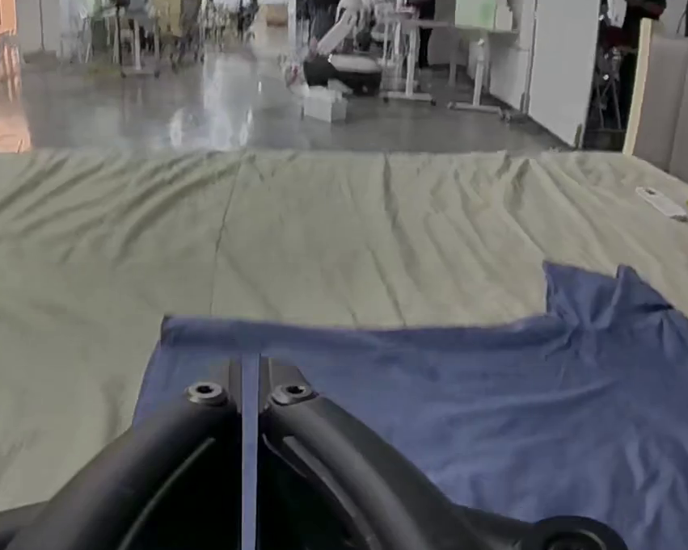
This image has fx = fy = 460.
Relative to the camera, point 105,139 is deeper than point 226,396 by 2575 mm.
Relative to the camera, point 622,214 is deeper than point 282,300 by 275 mm.
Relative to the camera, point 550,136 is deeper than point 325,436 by 3034 mm.
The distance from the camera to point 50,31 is 5129 mm.
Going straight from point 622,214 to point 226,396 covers 929 mm.
